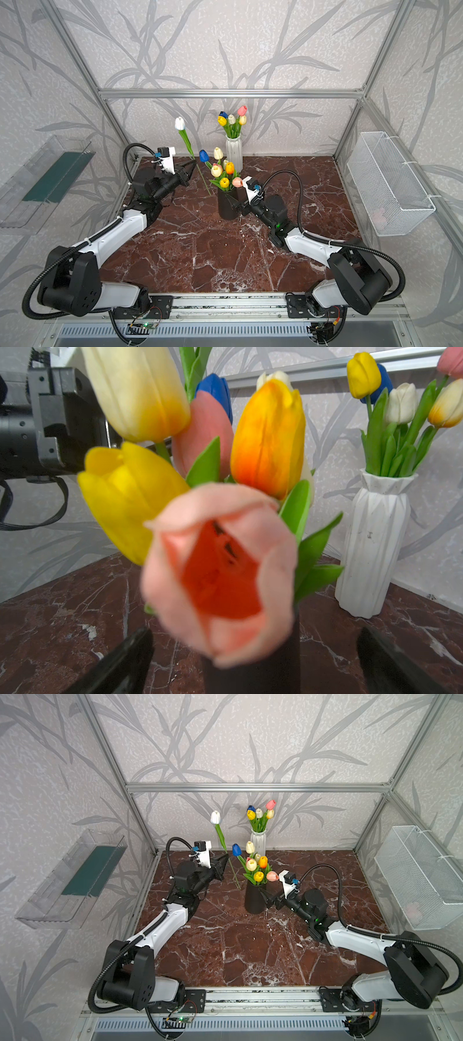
Moving forward 9 cm along where it's aimed, does the hand stay short of the white vase at column 372, row 548? (Y/N)
=> Y.
Which way is the white vase at column 372, row 548 from the fingertips, left or right, and how far?
=> 18 cm to the right.
